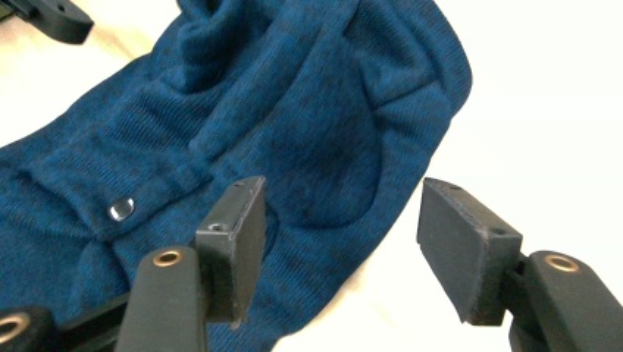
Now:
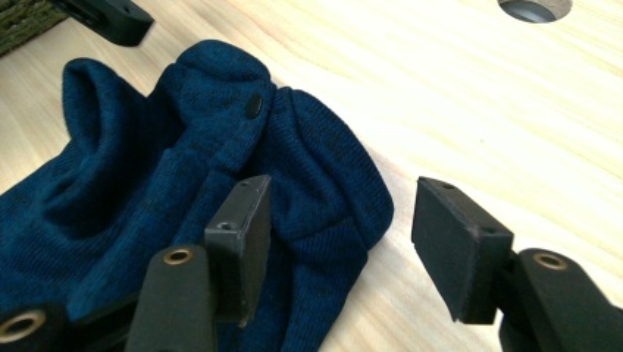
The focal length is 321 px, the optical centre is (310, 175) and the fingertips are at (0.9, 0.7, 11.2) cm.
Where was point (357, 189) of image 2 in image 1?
[445, 54]
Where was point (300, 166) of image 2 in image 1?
[393, 35]
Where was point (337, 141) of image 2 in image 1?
[428, 11]
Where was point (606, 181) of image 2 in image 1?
out of view
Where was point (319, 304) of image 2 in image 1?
[408, 161]
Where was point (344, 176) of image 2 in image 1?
[433, 43]
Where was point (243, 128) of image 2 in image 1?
[338, 5]
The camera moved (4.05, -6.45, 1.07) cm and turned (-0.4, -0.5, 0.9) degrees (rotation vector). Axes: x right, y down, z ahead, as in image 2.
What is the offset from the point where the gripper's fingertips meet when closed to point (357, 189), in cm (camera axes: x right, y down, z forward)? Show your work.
Match in image 1: (445, 54)
Lens distortion: small
With the camera's turn undone = (445, 54) rotated by (0.4, 0.5, -0.9) degrees = (447, 49)
Disparity in y = 49 − 189 = -140 px
Pixels from centre = 49 − 175 = -126 px
Depth = (focal length × move down − pixels from centre × move ahead) / disparity = (321 × (-6.45) − (-126) × 1.07) / (-140) = (-2070.45 − (-134.82)) / (-140) = -1935.63 / (-140) = 13.8 cm
Right of the camera = (x − centre x) × depth / focal length = (357 − 310) × 13.8 / 321 = 2.0 cm
Down from the camera = (y − centre y) × depth / focal length = (189 − 175) × 13.8 / 321 = 0.6 cm
From the fingertips = (right, down, depth) − fingertips = (2.0, 0.6, 13.8) − (0.9, 0.7, 11.2) = (1.1, -0.1, 2.6) cm
Is that point where the fingertips would close? no
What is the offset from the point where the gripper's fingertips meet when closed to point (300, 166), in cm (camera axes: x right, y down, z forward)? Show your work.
Match in image 1: (393, 35)
Lens distortion: small
With the camera's turn undone = (393, 35) rotated by (0.4, 0.5, -0.9) degrees = (394, 31)
Disparity in y = 31 − 166 = -135 px
Pixels from centre = 31 − 175 = -144 px
Depth = (focal length × move down − pixels from centre × move ahead) / disparity = (321 × (-6.45) − (-144) × 1.07) / (-135) = (-2070.45 − (-154.08)) / (-135) = -1916.37 / (-135) = 14.2 cm
Right of the camera = (x − centre x) × depth / focal length = (300 − 310) × 14.2 / 321 = -0.4 cm
Down from the camera = (y − centre y) × depth / focal length = (166 − 175) × 14.2 / 321 = -0.4 cm
From the fingertips = (right, down, depth) − fingertips = (-0.4, -0.4, 14.2) − (0.9, 0.7, 11.2) = (-1.3, -1.1, 3.0) cm
Is that point where the fingertips would close? no
